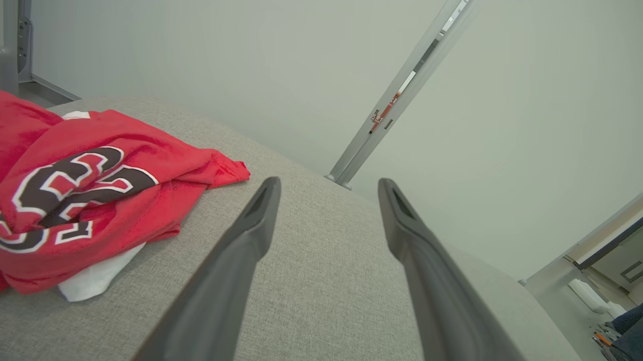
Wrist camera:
- the surface at (126, 313) z-depth: 17.4 cm
- depth order the surface at (329, 341) vs the surface at (500, 261) - farther: The surface at (500, 261)
- d(the surface at (513, 220), the surface at (329, 177)): 72.9 cm
- the surface at (368, 211) depth value: 49.0 cm
- the surface at (112, 155) camera distance: 19.1 cm
- the surface at (329, 177) camera distance: 84.0 cm
